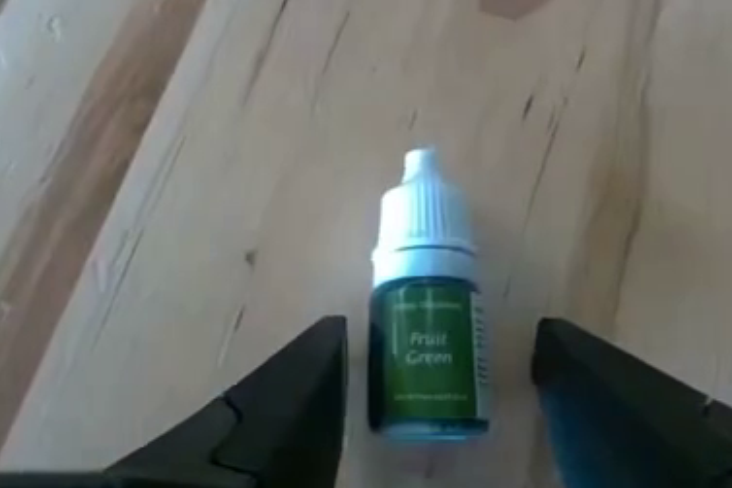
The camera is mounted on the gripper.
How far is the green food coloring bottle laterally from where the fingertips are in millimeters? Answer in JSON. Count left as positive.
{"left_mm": 5}
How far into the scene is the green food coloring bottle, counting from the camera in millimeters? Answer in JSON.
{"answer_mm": 94}
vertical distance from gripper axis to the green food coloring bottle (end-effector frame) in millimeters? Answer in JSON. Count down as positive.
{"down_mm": -10}
